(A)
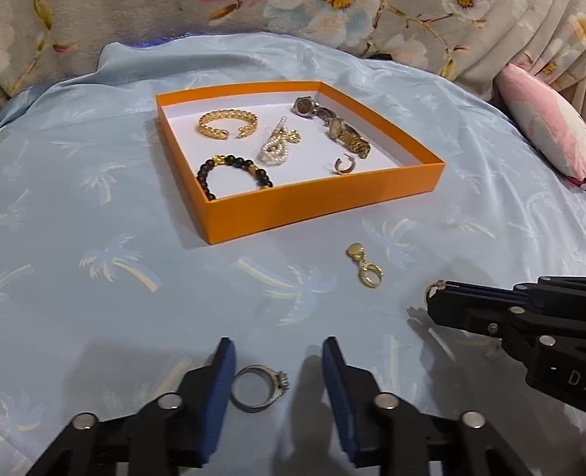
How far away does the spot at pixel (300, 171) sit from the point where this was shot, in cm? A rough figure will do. 24 cm
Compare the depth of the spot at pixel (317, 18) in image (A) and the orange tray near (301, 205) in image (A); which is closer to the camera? The orange tray near (301, 205) in image (A)
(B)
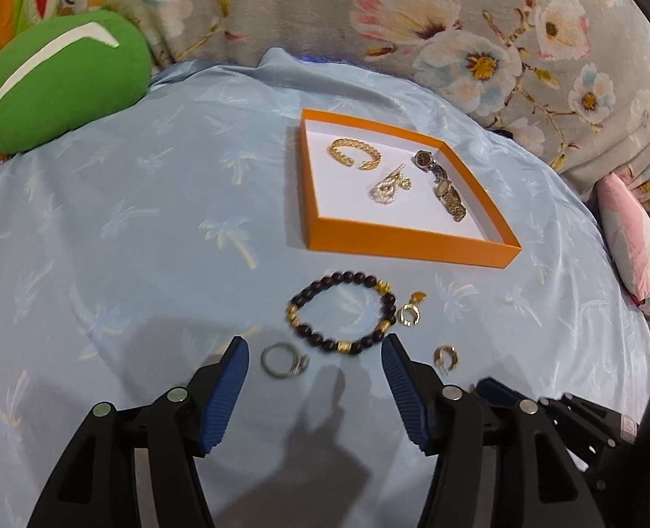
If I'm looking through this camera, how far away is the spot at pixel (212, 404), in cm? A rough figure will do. 7 cm
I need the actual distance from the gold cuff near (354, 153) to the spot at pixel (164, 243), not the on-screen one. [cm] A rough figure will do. 23 cm
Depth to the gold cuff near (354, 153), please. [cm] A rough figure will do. 31 cm
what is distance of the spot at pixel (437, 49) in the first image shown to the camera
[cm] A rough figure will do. 52 cm
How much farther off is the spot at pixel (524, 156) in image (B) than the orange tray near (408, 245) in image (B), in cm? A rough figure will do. 27 cm
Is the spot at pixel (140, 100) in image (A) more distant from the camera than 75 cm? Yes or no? No
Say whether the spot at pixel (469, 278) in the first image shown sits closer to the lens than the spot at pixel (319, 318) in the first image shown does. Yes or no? No
